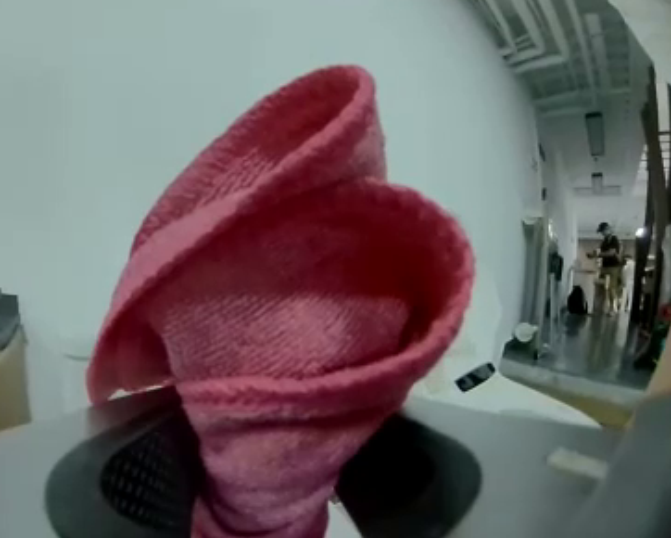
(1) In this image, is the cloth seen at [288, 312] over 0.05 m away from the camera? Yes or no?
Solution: Yes.
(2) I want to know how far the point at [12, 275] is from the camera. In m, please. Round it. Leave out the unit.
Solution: 0.26
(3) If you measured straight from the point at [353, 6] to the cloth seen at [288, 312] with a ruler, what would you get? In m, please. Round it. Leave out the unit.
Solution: 1.06
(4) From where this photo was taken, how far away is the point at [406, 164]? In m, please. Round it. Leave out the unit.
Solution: 0.86
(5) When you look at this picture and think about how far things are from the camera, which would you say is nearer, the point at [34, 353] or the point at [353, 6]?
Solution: point at [34, 353]
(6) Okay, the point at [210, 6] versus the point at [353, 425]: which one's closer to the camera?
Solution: point at [353, 425]
